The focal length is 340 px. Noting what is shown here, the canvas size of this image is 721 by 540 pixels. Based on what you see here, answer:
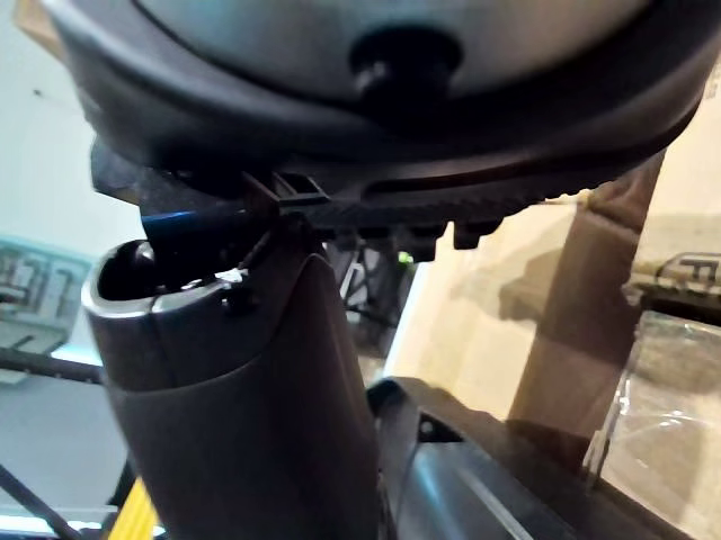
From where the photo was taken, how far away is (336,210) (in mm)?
74

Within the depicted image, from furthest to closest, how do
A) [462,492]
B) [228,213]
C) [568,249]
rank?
[568,249] > [462,492] > [228,213]

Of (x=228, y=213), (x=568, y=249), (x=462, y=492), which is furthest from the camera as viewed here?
(x=568, y=249)

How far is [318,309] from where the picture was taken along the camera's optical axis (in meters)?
0.071

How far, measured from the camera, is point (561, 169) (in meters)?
0.063

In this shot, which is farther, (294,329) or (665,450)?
(665,450)

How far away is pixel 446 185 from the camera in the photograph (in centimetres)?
6.5

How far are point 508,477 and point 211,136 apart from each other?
0.113m

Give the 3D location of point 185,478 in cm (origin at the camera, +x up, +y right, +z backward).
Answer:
(-3.8, -3.4, -6.4)

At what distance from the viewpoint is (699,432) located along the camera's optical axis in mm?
111

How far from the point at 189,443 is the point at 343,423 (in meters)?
0.030

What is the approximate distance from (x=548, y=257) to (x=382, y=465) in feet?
0.385

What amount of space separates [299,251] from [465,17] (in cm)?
4.6

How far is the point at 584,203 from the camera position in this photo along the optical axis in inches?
6.03

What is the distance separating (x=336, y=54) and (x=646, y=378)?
0.155 metres

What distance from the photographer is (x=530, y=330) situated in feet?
0.523

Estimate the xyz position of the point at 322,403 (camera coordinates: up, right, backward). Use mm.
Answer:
(-26, -9, -70)

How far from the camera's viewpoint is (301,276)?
2.69 inches

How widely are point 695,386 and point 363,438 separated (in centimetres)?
11.8

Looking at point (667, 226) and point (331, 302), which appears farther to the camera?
point (667, 226)

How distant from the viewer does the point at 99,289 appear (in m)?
0.063

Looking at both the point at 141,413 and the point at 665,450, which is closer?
the point at 141,413

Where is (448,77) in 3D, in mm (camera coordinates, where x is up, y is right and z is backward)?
(29, 12, -50)
